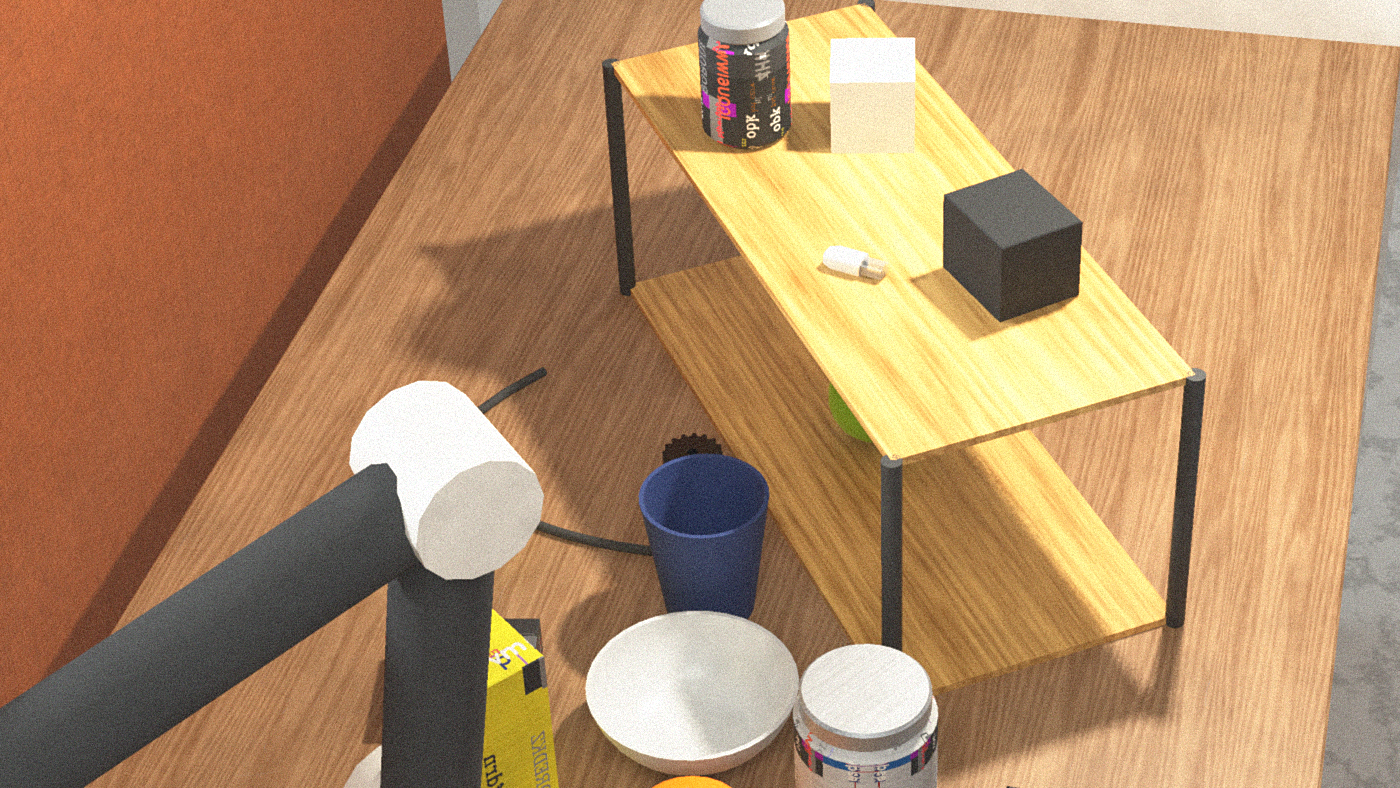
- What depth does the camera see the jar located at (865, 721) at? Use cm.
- It's roughly 156 cm from the lens.
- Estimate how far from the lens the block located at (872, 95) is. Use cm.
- About 184 cm.
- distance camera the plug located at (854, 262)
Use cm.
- The camera is 175 cm from the plug located at (854, 262).
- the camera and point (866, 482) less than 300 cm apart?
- Yes
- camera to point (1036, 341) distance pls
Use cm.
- The depth is 169 cm.
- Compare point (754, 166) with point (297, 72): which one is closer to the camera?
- It's point (754, 166).
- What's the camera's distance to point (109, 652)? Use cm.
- Roughly 134 cm from the viewpoint.
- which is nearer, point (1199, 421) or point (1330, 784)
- Point (1199, 421), by the look of it.
